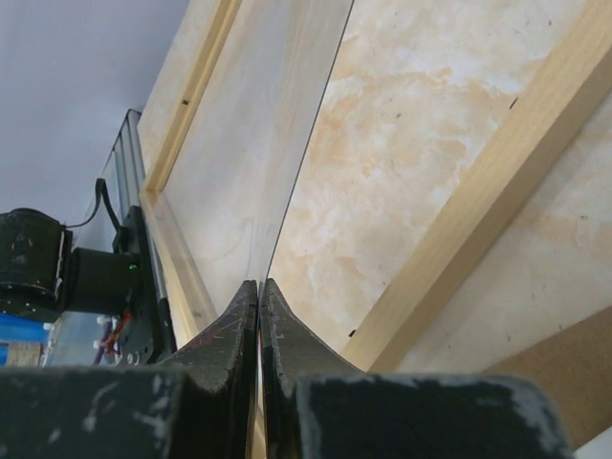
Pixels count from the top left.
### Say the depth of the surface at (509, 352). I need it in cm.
13.8

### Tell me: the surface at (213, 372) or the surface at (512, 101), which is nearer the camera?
surface at (213, 372)

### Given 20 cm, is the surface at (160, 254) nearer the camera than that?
no

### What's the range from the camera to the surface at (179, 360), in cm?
7.9

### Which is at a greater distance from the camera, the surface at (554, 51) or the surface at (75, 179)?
surface at (75, 179)

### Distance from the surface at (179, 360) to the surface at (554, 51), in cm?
14.3

